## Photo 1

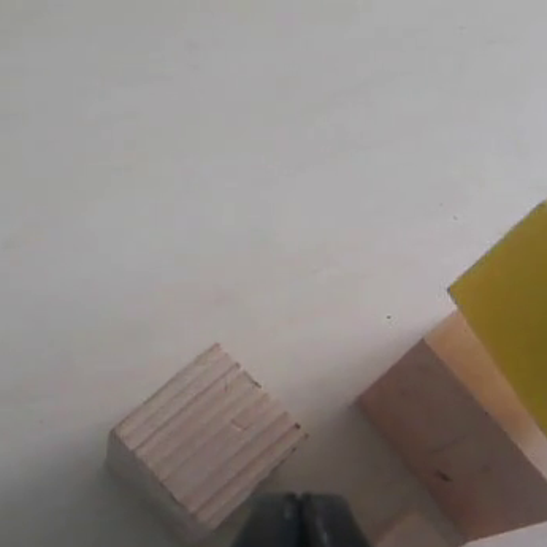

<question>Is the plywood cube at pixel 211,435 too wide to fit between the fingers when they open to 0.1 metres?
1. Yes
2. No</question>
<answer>2</answer>
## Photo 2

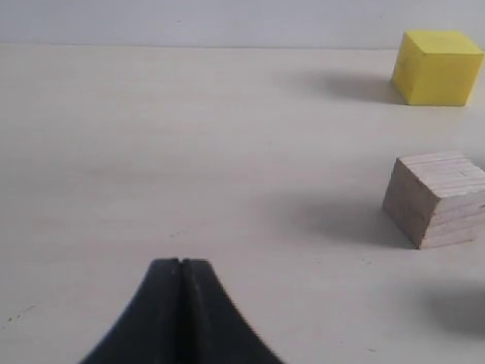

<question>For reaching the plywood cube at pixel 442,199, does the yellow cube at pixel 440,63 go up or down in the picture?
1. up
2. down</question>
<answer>2</answer>
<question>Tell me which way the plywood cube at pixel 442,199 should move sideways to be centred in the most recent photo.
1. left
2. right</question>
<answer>1</answer>
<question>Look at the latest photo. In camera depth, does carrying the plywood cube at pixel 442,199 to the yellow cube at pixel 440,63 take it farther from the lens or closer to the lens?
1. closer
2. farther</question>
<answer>2</answer>
